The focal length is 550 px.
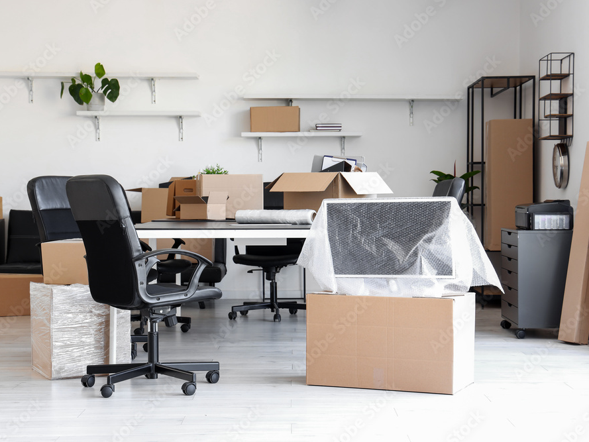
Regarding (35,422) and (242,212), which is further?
(242,212)

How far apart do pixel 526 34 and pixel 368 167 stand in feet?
5.82

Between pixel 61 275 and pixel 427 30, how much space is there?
388 centimetres

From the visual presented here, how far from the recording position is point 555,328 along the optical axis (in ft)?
11.3

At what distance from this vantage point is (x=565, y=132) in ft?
13.3

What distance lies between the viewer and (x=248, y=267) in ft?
16.6

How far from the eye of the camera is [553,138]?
403cm

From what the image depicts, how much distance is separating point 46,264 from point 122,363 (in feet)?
2.07

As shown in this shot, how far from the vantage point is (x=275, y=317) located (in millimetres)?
3959

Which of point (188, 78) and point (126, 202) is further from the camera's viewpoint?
point (188, 78)

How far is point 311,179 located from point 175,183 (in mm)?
1242

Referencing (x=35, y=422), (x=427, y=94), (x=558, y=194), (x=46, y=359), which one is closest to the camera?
(x=35, y=422)

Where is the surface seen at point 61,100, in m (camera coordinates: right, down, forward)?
(-2.13, -1.10, 4.97)

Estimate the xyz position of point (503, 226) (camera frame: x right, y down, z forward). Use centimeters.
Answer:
(174, 4, 460)

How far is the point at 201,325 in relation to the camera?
153 inches

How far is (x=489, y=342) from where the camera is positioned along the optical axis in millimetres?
3341

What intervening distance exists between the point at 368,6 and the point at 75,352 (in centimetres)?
394

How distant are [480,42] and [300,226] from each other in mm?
3284

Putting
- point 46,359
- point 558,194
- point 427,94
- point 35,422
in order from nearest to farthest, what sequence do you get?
point 35,422, point 46,359, point 558,194, point 427,94

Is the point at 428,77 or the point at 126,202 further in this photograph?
the point at 428,77

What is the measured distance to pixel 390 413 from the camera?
2.18 metres

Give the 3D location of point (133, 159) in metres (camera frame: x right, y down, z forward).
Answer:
(-1.48, -0.57, 5.01)

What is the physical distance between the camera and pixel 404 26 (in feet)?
16.5
